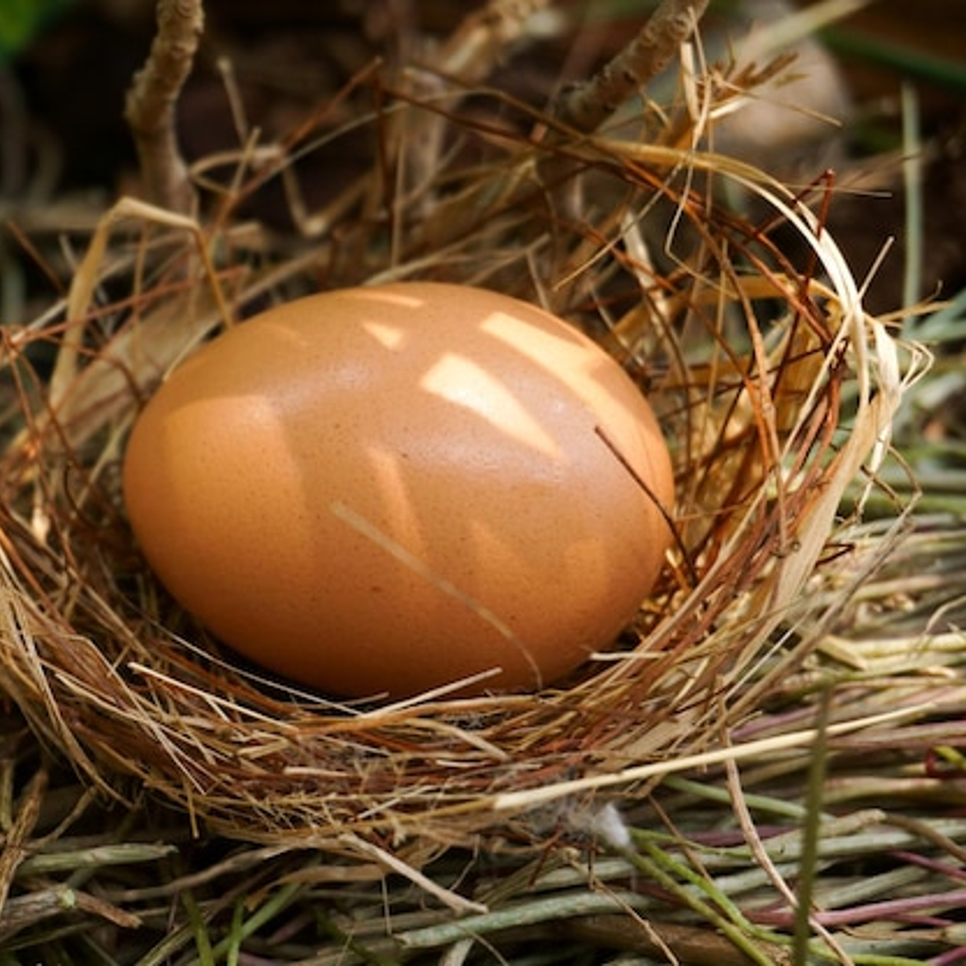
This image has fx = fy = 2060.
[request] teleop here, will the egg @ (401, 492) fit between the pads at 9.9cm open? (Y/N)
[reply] Y
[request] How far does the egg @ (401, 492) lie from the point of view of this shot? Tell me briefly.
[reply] About 20.7cm from the camera.
